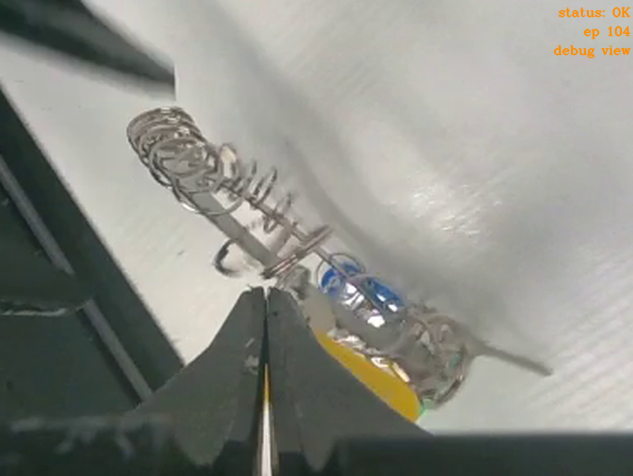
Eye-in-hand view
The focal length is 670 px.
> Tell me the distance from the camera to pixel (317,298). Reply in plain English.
Looking through the camera, pixel (317,298) is about 312 millimetres away.
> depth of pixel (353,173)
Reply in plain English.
From the lens, pixel (353,173) is about 316 millimetres away.
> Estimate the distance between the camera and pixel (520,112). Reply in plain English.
The depth at pixel (520,112) is 295 millimetres.
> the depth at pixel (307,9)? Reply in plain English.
Along the camera's viewing axis, pixel (307,9) is 322 millimetres out.
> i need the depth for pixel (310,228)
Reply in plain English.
The z-distance from the camera to pixel (310,228) is 321 millimetres.
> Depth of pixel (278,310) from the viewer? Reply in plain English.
From the viewpoint of this photo, pixel (278,310) is 128 millimetres away.
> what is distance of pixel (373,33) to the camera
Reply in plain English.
From where the picture was taken, pixel (373,33) is about 313 millimetres away.
